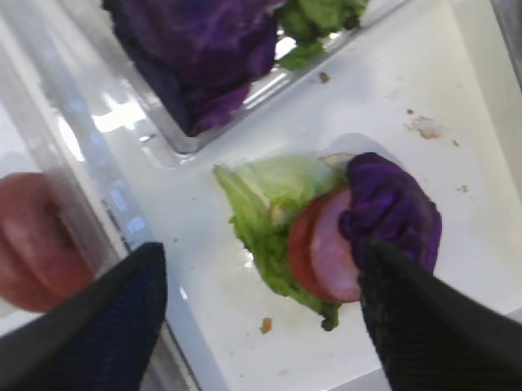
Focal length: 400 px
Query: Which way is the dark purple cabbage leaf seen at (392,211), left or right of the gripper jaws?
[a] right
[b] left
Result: [a]
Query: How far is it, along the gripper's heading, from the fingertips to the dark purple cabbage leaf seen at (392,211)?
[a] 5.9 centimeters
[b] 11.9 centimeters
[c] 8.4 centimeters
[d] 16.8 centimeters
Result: [c]
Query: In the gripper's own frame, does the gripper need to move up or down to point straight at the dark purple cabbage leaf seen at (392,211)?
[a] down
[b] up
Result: [a]
